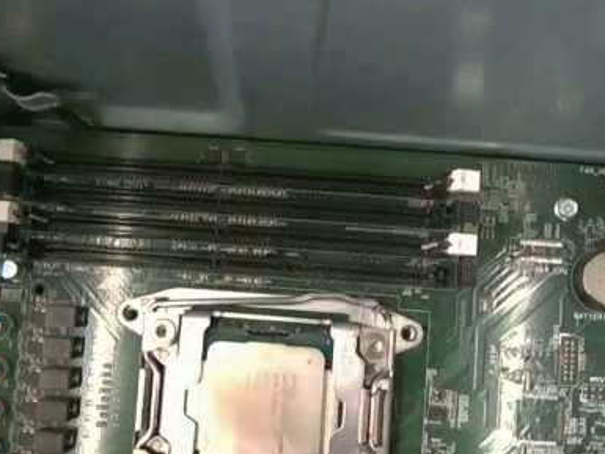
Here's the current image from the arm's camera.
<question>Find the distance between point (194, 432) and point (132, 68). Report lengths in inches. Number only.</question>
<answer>4.4</answer>
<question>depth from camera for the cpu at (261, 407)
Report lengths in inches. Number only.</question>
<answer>7.7</answer>
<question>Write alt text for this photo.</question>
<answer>A computer motherboard with a processor in its socket and a bank of memory slots.</answer>
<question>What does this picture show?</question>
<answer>A green circuit board with a processor held in a metal socket frame, below a row of long dark memory slots with white and black end latches.</answer>
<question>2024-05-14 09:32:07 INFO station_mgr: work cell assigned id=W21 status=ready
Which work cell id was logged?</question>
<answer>W21</answer>
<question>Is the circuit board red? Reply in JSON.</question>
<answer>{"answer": "no"}</answer>
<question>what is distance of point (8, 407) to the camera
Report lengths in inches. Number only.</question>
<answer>7.9</answer>
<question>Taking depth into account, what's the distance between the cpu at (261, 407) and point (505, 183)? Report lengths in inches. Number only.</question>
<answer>4.4</answer>
